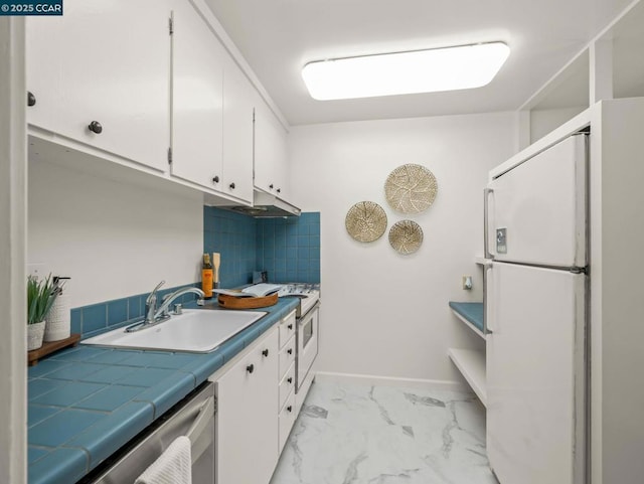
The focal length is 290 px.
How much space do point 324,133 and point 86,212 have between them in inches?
80.4

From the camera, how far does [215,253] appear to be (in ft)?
6.63

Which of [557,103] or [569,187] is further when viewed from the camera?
[557,103]

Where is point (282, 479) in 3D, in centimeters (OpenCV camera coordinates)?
(-21, 126, 155)

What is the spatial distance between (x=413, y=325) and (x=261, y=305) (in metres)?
1.48

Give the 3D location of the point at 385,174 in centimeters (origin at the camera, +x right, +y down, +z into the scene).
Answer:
(57, -60, 258)

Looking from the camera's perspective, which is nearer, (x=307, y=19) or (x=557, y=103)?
(x=307, y=19)

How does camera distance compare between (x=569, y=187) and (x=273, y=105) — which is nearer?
(x=569, y=187)

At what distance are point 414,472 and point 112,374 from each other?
1640mm

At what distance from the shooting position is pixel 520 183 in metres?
1.27

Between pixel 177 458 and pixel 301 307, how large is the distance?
1.34 meters

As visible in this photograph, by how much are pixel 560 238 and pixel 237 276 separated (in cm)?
206

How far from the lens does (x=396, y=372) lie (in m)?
2.54

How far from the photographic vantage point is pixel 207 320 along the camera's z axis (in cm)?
147

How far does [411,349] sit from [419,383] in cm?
29

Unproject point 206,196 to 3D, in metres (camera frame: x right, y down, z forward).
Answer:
(-0.63, -0.25, 1.60)

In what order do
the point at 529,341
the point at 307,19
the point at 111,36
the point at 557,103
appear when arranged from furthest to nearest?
the point at 557,103 → the point at 307,19 → the point at 529,341 → the point at 111,36

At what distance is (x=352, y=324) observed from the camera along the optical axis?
8.61 feet

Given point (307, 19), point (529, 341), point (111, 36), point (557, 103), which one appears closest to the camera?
point (111, 36)

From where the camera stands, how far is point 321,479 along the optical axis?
1559 millimetres

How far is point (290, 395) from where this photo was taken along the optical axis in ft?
5.87

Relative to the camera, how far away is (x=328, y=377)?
263 cm

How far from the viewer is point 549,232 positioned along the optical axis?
106 cm
